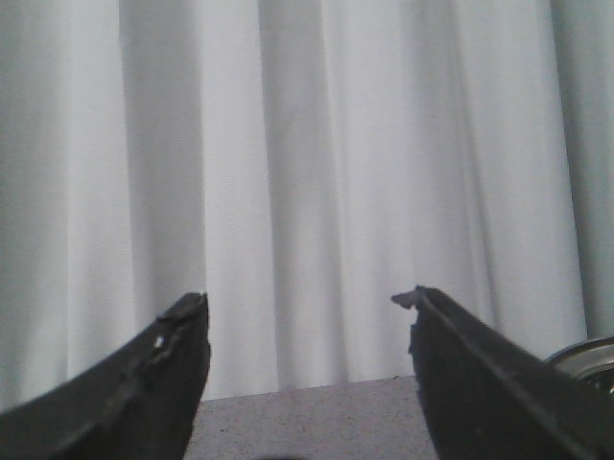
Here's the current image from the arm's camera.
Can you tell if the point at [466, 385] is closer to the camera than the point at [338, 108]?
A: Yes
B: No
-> A
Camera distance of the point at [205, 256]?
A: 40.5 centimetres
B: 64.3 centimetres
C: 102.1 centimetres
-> B
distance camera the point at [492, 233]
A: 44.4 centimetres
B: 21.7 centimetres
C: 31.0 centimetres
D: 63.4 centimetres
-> D
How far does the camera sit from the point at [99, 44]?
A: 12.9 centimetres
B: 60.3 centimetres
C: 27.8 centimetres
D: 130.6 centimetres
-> B
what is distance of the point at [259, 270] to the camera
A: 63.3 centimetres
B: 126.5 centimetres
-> A
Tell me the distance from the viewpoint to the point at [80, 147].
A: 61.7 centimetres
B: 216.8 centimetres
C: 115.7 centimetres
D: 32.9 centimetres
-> A
